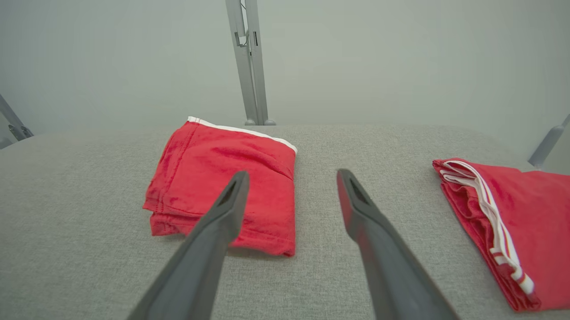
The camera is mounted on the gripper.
In the actual world, the spot at 439,120 is how far from the spot at 305,39 in meters? Tell me briefly.
Estimated: 0.490 m.

Report the depth value at the spot at 258,190. [meters] Tell me briefly.
Roughly 0.238 m from the viewpoint.

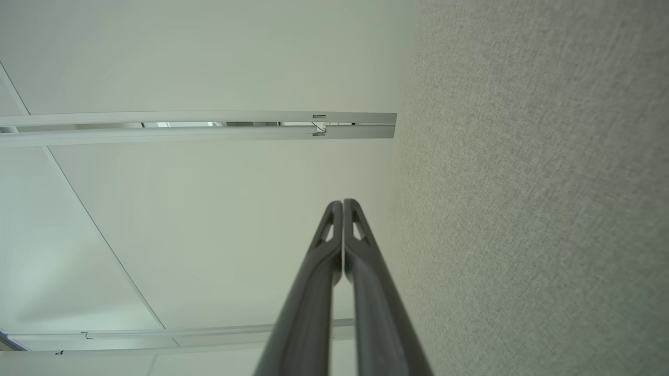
In the actual world, the spot at 109,336 is how far from the spot at 70,122 in meters? Tell me briefly.
Estimated: 1.049 m.

Report the depth value at the spot at 320,117. [meters] Tell me briefly.
Roughly 0.715 m from the viewpoint.

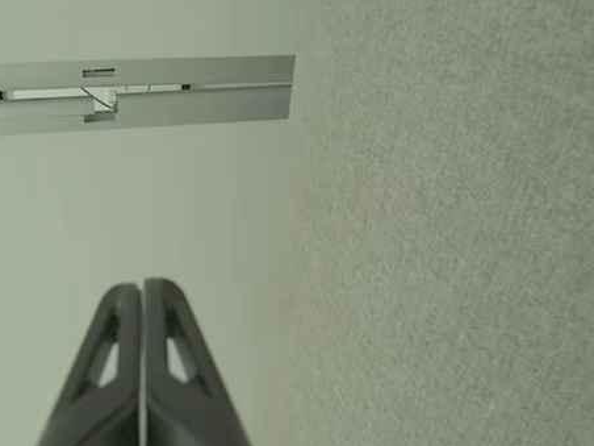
In the actual world, the spot at 129,36 is how far from the spot at 95,44 in meters? Tell me briefly.
Estimated: 0.037 m.

Report the depth value at the spot at 341,328. [meters] Tell me briefly.
Roughly 0.341 m from the viewpoint.

